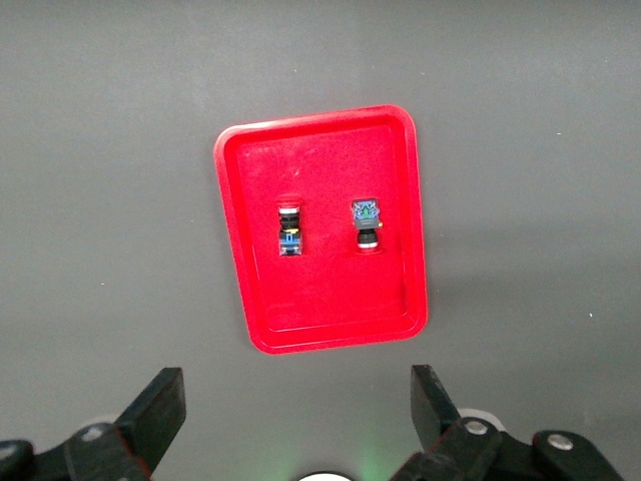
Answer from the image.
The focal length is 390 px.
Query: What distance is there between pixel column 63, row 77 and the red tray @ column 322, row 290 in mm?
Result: 454 mm
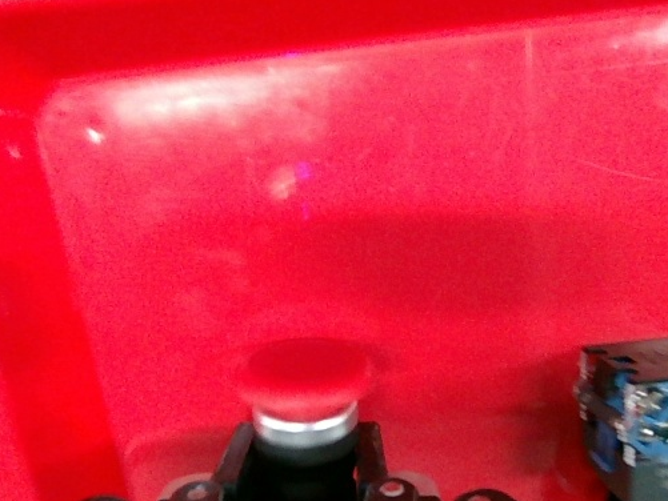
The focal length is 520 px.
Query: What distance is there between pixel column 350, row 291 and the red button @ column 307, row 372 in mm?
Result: 30 mm
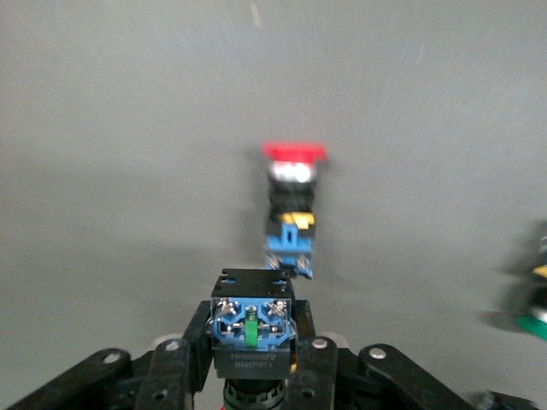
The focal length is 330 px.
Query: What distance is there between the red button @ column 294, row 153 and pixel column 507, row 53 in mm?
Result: 146 mm
